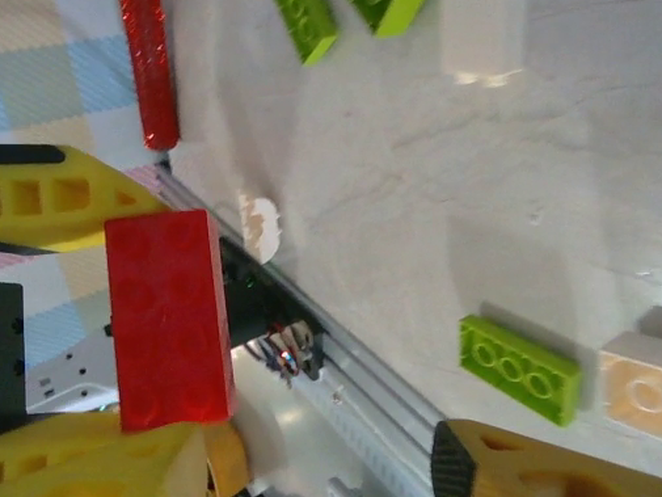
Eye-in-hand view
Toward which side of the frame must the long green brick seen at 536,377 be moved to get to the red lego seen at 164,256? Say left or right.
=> left
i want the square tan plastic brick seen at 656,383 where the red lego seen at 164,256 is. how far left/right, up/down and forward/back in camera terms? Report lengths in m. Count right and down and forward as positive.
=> -0.167, -0.046, -0.031
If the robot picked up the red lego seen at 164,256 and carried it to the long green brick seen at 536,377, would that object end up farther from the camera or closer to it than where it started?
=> farther
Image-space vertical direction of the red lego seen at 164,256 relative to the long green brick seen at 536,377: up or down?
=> up
